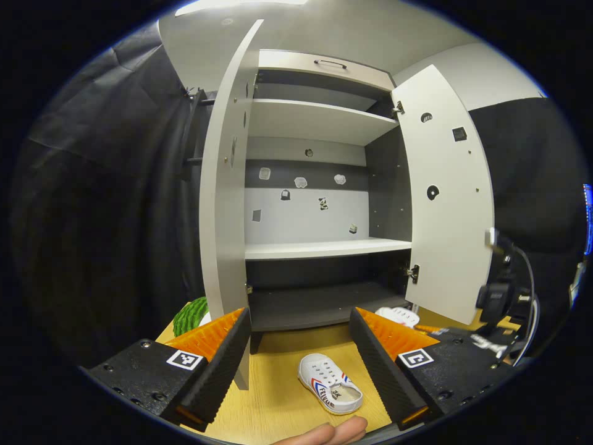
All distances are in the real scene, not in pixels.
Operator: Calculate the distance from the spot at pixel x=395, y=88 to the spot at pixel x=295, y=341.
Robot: Roughly 101.6 cm.
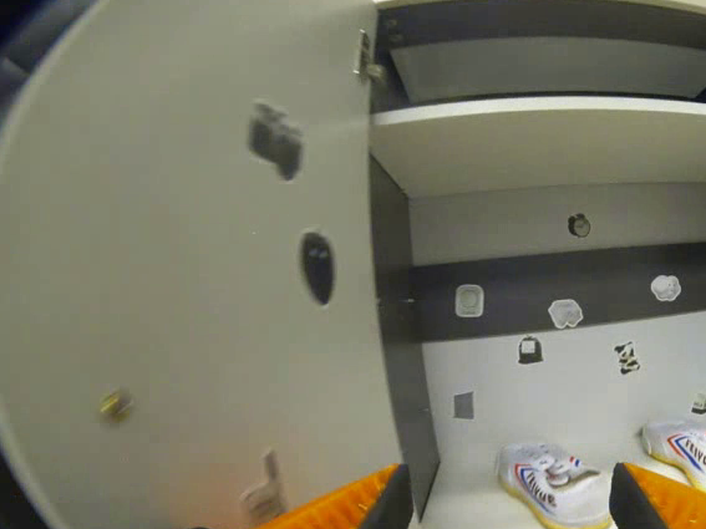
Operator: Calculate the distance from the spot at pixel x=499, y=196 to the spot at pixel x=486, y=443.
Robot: Roughly 39.4 cm.
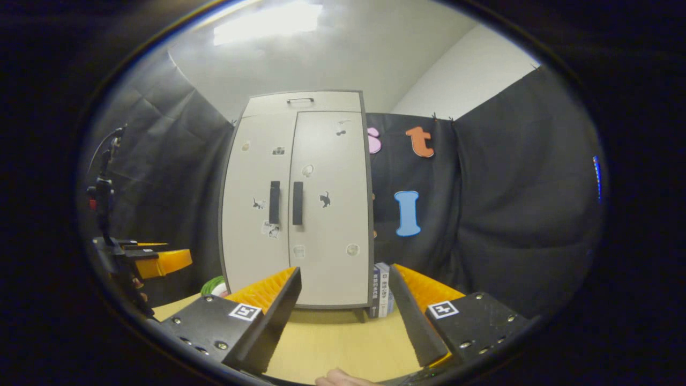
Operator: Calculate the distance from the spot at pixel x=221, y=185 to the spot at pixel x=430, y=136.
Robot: Roughly 129.4 cm.
